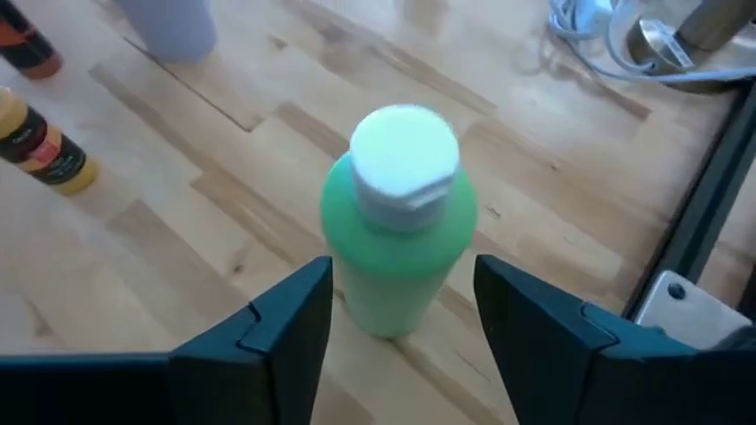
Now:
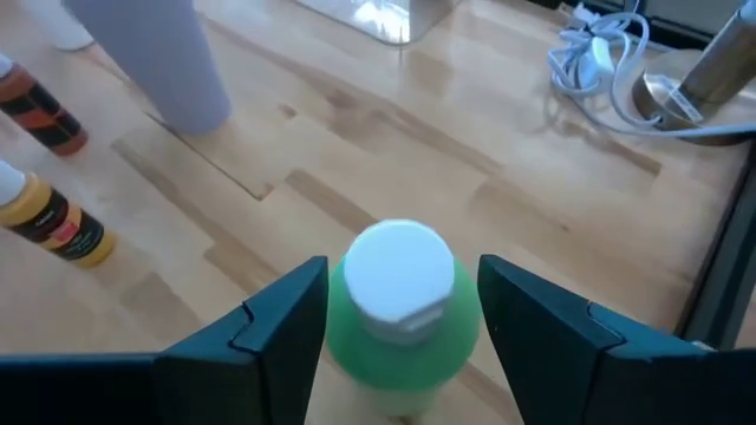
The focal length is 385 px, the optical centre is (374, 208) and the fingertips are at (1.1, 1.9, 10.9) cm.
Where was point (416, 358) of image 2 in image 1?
[414, 246]
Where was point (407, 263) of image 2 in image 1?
[411, 145]
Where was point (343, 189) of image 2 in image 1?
[334, 123]
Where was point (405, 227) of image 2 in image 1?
[409, 113]
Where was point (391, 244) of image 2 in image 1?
[396, 130]
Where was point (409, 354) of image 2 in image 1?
[408, 242]
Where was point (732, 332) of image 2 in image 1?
[700, 264]
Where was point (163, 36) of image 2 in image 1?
out of view
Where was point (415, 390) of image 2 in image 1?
[410, 281]
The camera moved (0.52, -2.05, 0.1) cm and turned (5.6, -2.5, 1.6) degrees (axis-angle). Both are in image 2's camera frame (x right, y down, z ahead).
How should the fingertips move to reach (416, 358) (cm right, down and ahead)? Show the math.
Match in image 1: (414, 246)
Lens distortion: small
With the camera's turn undone = (414, 246) rotated by (-5.6, 2.5, -1.6) degrees = (433, 283)
Disparity in y = 283 − 358 = -75 px
Pixels from centre = 283 − 208 = 75 px
Depth = (focal length × move down − pixels from centre × move ahead) ÷ disparity = (385 × (-2.05) − 75 × 0.1) ÷ (-75) = (-789.25 − 7.5) ÷ (-75) = -796.75 ÷ (-75) = 10.6 cm
Right of the camera = (x − centre x) × depth ÷ focal length = (416 − 374) × 10.6 ÷ 385 = 1.2 cm
Down from the camera = (y − centre y) × depth ÷ focal length = (358 − 208) × 10.6 ÷ 385 = 4.1 cm
Offset = (right, down, depth) − fingertips = (1.2, 4.1, 10.6) − (1.1, 1.9, 10.9) = (0.1, 2.2, -0.3) cm
Between the fingers? no
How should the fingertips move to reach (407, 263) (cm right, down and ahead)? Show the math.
Match in image 1: (411, 145)
Lens distortion: small
With the camera's turn undone = (411, 145) rotated by (-5.6, 2.5, -1.6) degrees = (426, 182)
Disparity in y = 182 − 263 = -81 px
Pixels from centre = 182 − 208 = -26 px
Depth = (focal length × move down − pixels from centre × move ahead) ÷ disparity = (385 × (-2.05) − (-26) × 0.1) ÷ (-81) = (-789.25 − (-2.6)) ÷ (-81) = -786.65 ÷ (-81) = 9.7 cm
Right of the camera = (x − centre x) × depth ÷ focal length = (407 − 374) × 9.7 ÷ 385 = 0.8 cm
Down from the camera = (y − centre y) × depth ÷ focal length = (263 − 208) × 9.7 ÷ 385 = 1.4 cm
Offset = (right, down, depth) − fingertips = (0.8, 1.4, 9.7) − (1.1, 1.9, 10.9) = (-0.3, -0.5, -1.2) cm
Between the fingers? yes
